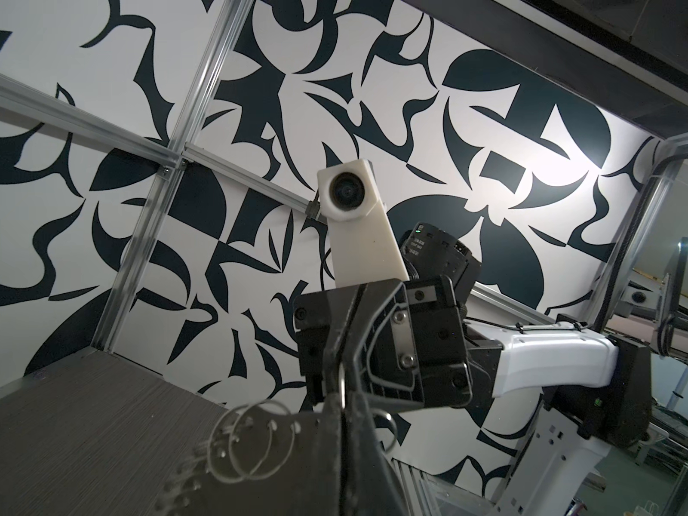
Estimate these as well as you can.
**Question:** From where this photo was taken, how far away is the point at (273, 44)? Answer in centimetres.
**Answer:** ~63.2 cm

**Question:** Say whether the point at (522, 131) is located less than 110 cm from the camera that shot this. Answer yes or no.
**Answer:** Yes

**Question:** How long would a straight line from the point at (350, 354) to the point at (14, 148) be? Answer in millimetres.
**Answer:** ~517 mm

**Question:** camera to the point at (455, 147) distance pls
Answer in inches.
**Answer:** ~26.0 in

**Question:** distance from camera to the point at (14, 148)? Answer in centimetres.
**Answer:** ~35.7 cm

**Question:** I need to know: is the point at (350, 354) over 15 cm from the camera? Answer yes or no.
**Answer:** No

